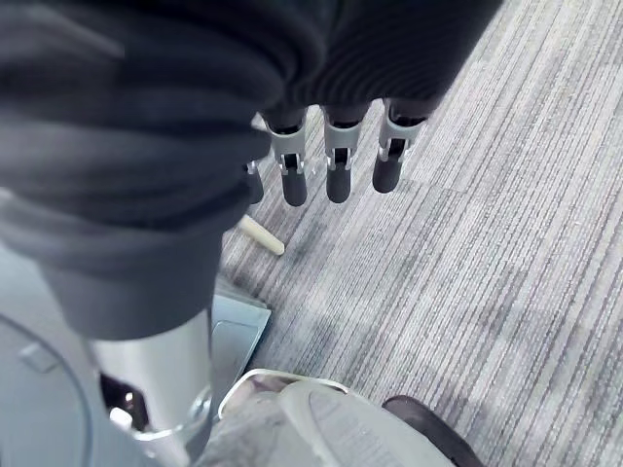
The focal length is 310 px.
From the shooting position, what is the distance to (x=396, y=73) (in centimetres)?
7.9

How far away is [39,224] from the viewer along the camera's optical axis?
5.0 centimetres

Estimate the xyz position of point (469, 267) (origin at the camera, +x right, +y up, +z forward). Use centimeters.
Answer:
(24.3, -2.6, 43.4)

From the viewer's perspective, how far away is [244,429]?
0.162 m

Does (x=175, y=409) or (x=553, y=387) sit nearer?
(x=175, y=409)

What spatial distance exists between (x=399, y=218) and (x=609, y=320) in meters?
0.280

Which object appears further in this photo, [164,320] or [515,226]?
[515,226]

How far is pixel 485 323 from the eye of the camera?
1.316 feet

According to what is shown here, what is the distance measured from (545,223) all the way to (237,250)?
497mm

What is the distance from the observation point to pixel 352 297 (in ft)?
1.584

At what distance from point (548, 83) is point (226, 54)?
64.1 cm

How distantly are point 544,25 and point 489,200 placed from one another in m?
0.350

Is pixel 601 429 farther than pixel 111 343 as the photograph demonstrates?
Yes

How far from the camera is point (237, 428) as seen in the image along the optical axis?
0.162 metres

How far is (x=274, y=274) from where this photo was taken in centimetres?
55.5

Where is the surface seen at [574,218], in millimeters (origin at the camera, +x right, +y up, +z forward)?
(365, 39, 403)

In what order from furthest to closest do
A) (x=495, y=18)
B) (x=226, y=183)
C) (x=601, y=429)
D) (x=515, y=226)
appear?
(x=495, y=18), (x=515, y=226), (x=601, y=429), (x=226, y=183)

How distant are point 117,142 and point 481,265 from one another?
1.566 ft

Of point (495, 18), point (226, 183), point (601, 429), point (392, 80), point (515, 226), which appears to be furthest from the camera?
point (495, 18)

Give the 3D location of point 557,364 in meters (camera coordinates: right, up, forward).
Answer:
(0.304, -0.136, 0.358)

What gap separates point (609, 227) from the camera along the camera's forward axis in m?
0.384

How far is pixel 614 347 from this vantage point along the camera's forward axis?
34.3 centimetres

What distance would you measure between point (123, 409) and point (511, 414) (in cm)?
43.8
